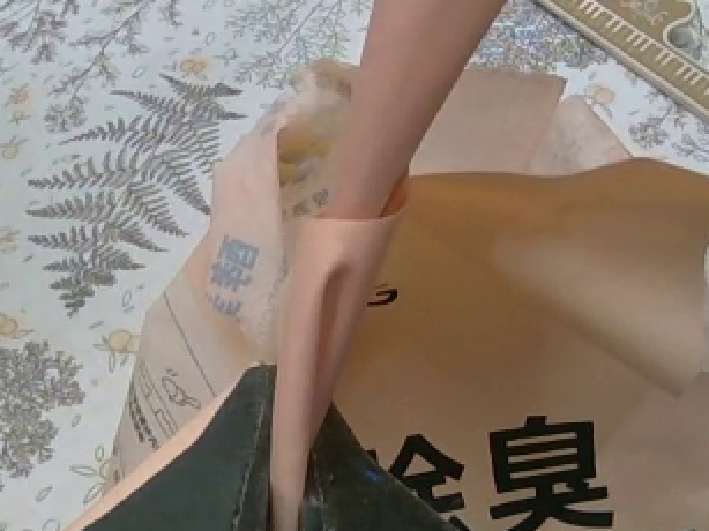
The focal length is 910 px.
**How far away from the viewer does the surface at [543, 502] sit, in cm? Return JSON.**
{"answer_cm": 16.8}

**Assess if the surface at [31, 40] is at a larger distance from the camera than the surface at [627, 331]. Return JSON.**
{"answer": true}

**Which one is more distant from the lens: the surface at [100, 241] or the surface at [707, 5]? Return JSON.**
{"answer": "surface at [707, 5]"}

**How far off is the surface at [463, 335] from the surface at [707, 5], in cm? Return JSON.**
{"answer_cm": 42.6}

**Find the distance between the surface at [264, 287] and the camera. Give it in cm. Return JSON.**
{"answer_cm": 20.0}

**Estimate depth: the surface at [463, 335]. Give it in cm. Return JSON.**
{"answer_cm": 15.0}

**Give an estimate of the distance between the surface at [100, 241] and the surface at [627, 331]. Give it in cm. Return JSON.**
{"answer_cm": 32.0}

